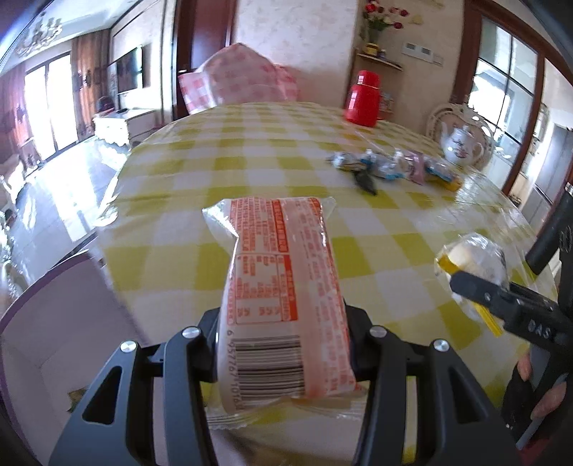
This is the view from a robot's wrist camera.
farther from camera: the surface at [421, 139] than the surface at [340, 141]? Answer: Yep
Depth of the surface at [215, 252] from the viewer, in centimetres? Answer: 21.0
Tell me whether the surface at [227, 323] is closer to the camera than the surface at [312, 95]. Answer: Yep
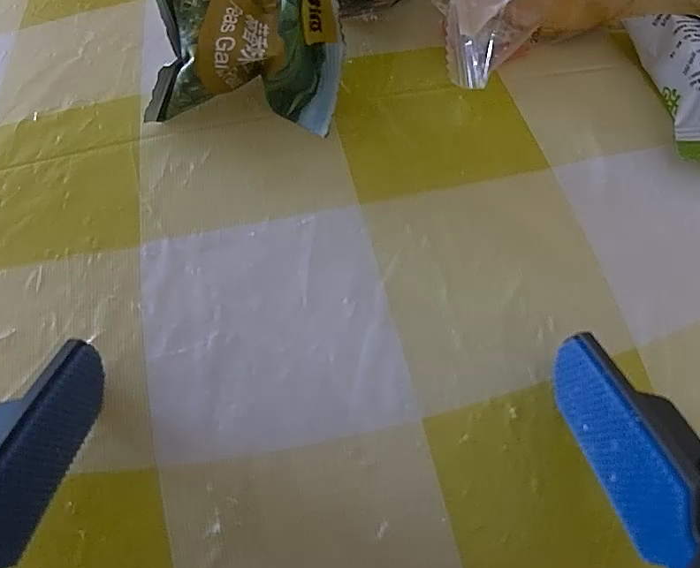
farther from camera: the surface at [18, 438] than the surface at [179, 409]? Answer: Nope
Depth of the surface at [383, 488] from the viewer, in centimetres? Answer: 10.8
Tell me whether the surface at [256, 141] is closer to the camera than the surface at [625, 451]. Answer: Nope
